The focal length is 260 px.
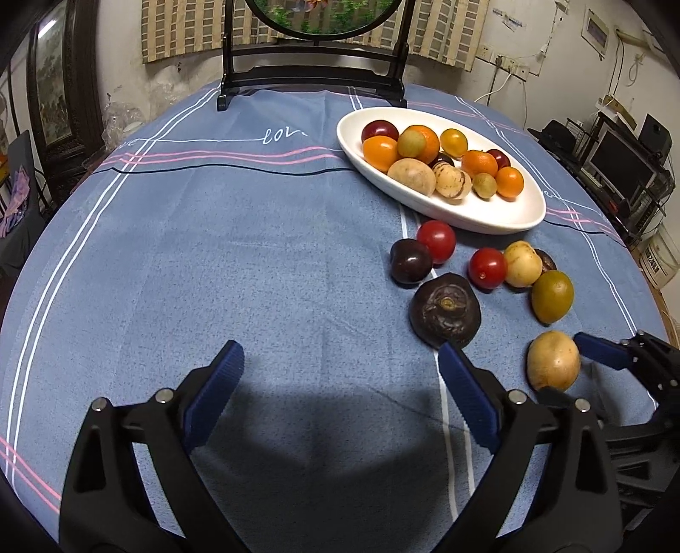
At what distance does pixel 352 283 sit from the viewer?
16.8 centimetres

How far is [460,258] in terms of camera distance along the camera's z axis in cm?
19.5

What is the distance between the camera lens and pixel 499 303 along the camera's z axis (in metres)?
0.172

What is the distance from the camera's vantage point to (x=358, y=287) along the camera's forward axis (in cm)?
16.7

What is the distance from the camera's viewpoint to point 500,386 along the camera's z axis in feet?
0.240

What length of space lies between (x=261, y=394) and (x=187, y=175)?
22.1 centimetres

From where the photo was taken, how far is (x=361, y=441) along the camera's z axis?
0.109 metres

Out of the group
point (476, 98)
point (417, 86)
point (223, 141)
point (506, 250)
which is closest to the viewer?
point (506, 250)

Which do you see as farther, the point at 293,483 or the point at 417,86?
the point at 417,86

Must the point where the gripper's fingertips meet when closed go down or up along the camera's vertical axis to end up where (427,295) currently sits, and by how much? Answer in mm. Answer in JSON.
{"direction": "up", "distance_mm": 20}

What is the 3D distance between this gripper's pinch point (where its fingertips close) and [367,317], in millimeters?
29

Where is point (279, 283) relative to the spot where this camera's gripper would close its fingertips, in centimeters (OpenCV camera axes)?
(-3.8, -2.6, 3.1)

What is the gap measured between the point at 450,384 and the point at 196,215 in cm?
21.1

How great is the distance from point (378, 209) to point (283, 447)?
0.186 m

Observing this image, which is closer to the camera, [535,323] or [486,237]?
[535,323]

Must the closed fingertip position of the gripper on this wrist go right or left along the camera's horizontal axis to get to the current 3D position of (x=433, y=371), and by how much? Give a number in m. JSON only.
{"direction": "right", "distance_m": 0.054}

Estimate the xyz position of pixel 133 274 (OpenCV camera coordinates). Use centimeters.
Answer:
(-15.2, 0.3, 14.9)

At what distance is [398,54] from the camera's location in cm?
38.5

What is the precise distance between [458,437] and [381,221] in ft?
0.553

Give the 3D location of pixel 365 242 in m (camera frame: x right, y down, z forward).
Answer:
(0.018, -0.020, 0.191)

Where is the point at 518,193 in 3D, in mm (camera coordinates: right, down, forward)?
(208, -90, 245)

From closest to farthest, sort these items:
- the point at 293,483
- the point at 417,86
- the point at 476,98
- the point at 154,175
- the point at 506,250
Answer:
the point at 293,483, the point at 506,250, the point at 154,175, the point at 417,86, the point at 476,98

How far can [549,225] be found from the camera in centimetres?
25.0

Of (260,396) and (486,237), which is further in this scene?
(486,237)

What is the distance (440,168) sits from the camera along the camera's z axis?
0.711ft

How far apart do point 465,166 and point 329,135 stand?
169 millimetres

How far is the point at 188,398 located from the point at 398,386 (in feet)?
0.342
